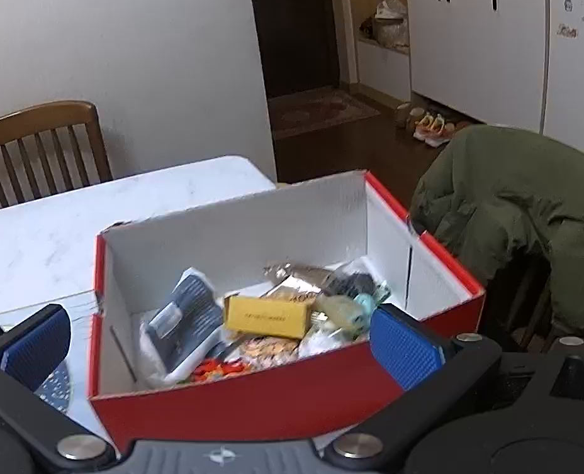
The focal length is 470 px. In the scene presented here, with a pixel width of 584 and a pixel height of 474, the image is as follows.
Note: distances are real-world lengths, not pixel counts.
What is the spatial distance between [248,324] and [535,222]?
508 millimetres

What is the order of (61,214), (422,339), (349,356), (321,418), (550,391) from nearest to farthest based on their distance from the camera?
(550,391), (422,339), (349,356), (321,418), (61,214)

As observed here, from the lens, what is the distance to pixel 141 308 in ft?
1.586

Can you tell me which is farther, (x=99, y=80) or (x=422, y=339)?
(x=99, y=80)

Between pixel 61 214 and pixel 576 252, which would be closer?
pixel 576 252

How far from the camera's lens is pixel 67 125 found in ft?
3.862

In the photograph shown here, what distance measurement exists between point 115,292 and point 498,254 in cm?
59.2

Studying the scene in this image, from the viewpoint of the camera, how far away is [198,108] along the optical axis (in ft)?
4.748

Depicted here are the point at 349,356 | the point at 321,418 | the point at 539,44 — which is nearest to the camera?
the point at 349,356

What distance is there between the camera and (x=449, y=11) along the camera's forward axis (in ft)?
6.923

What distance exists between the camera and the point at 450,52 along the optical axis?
2.239 meters

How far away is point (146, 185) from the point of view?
738 mm

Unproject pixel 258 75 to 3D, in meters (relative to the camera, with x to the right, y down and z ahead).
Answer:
(-0.100, -0.528, 1.473)

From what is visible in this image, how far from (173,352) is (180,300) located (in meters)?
0.048

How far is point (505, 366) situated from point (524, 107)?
7.165ft

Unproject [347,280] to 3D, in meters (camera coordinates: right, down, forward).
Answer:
(0.053, 0.042, 0.445)

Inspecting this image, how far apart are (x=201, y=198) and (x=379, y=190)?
324 mm

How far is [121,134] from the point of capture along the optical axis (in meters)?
1.383

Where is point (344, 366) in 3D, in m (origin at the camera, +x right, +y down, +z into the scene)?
(0.036, 0.085, 0.302)

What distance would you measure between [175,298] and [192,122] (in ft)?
3.801

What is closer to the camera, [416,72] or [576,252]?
[576,252]

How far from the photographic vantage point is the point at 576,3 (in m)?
1.415

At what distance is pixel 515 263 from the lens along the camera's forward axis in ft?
2.473
